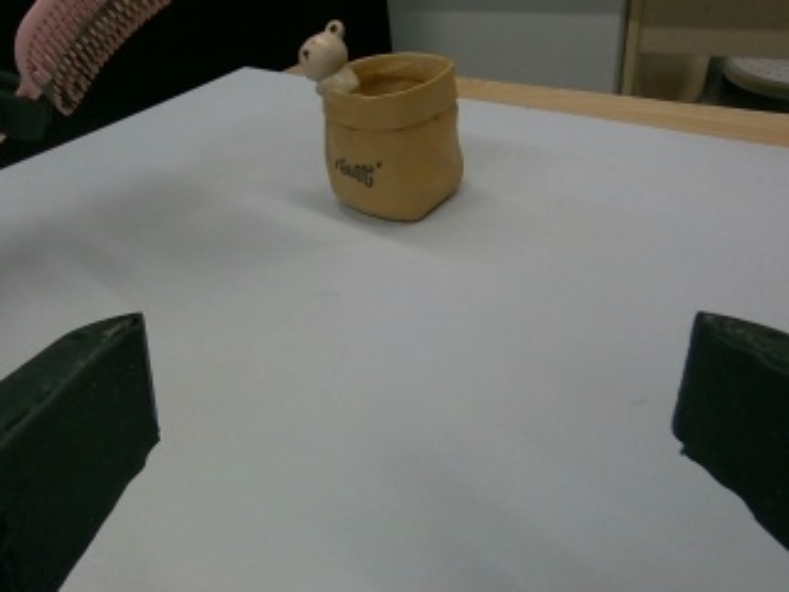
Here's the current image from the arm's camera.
Check whether the tan cup at (393, 136) measures more than 48 millimeters from side to side.
(A) Yes
(B) No
-> A
Tell me how far into the scene the tan cup at (393, 136) sits, measured from the camera.
(A) 421 millimeters
(B) 282 millimeters
(C) 627 millimeters
(D) 189 millimeters
-> B
What's the depth of the pink hairbrush at (72, 30) in this frame?
(A) 282 millimeters
(B) 557 millimeters
-> A
